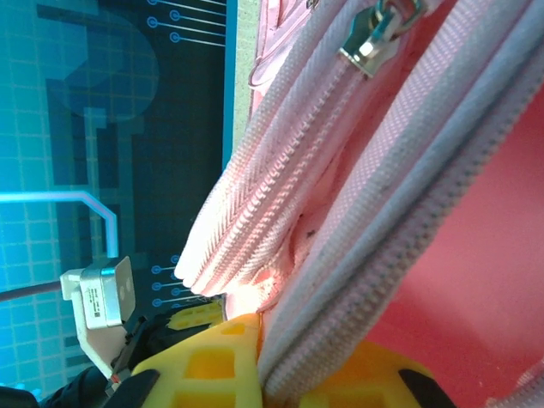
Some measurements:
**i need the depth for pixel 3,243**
563 millimetres

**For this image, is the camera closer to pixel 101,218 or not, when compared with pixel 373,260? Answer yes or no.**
No

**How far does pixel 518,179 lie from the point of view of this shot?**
110 millimetres

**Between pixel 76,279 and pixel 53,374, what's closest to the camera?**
Pixel 76,279

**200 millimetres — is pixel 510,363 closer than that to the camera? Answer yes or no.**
Yes

